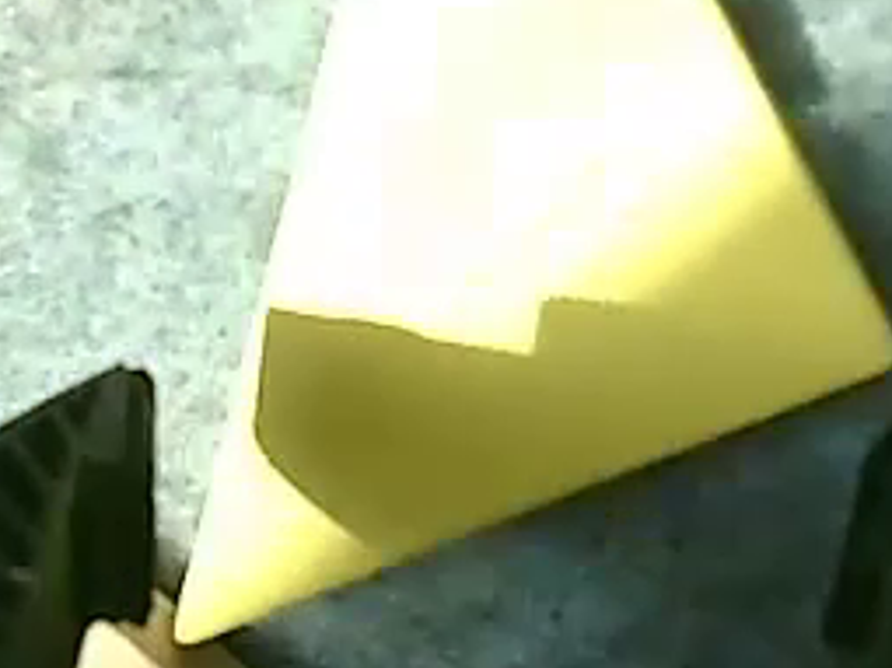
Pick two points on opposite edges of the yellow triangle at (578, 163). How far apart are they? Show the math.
Actual size: about 4.3 cm
Endpoints: (314, 95), (839, 232)
Apparent size = sqrt((839 - 314)^2 + (232 - 95)^2) = 543 px
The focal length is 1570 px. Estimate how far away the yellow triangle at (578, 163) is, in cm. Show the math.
Distance = focal length * actual size / apparent size = 1570 * 4.3 / 543 = 12.4 cm
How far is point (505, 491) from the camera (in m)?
0.135
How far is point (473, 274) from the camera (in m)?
0.132
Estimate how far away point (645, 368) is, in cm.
12.9
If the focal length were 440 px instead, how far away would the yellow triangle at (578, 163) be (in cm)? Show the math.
Distance = focal length * actual size / apparent size = 440 * 4.3 / 543 = 3.5 cm
